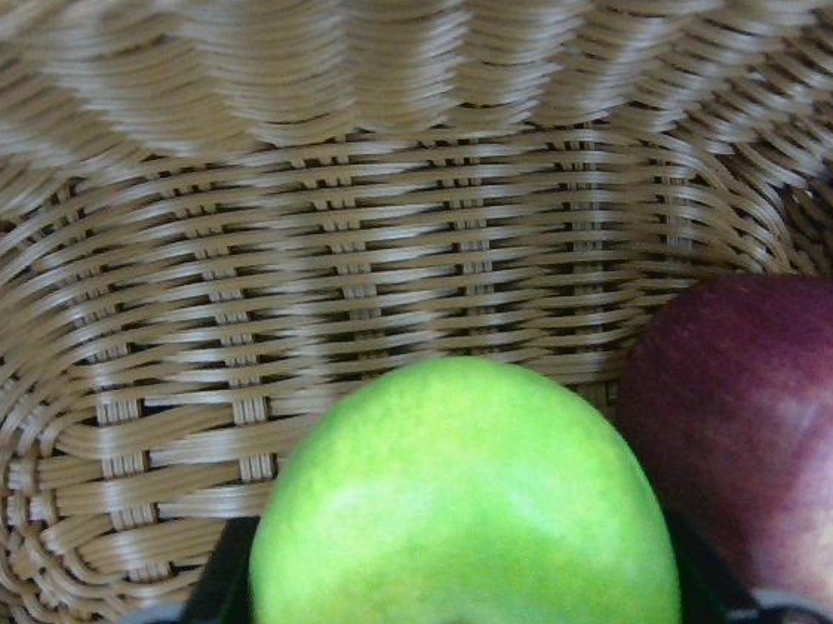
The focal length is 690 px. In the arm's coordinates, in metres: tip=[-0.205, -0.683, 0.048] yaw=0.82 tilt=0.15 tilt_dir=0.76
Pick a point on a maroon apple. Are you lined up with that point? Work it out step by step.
Maroon apple: at (744, 417)
Going straight down, the gripper lands at: (421, 474)
Gap right in the picture ~ 0.058 m
Gap up in the picture ~ 0.031 m
Picture right, in the arm's axes = (cos(yaw), sin(yaw)) = (cos(0.82), sin(0.82)) = (0.682, 0.731)
Picture up, in the arm's axes = (-sin(yaw), cos(yaw)) = (-0.731, 0.682)
Move = gap right * picture right + gap up * picture up = 0.058 * (0.682, 0.731) + 0.031 * (-0.731, 0.682) = (0.017, 0.064) m
Target = tip + move = (-0.205, -0.683) + (0.017, 0.064) = (-0.188, -0.619) m
Length of the move = sqrt(0.017**2 + 0.064**2) = 0.066 m
Lined up (within 0.02 m)? 0.066 >= 0.02, so no
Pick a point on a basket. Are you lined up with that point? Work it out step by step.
Basket: at (243, 172)
Going straight down, the gripper lands at: (421, 474)
Gap right in the picture ~ -0.045 m
Gap up in the picture ~ 0.085 m
Picture right, in the arm's axes = (cos(yaw), sin(yaw)) = (cos(0.82), sin(0.82)) = (0.682, 0.731)
Picture up, in the arm's axes = (-sin(yaw), cos(yaw)) = (-0.731, 0.682)
Move = gap right * picture right + gap up * picture up = -0.045 * (0.682, 0.731) + 0.085 * (-0.731, 0.682) = (-0.093, 0.025) m
Target = tip + move = (-0.205, -0.683) + (-0.093, 0.025) = (-0.298, -0.658) m
Length of the move = sqrt((-0.093)**2 + 0.025**2) = 0.096 m
Lined up (within 0.02 m)? 0.096 >= 0.02, so no
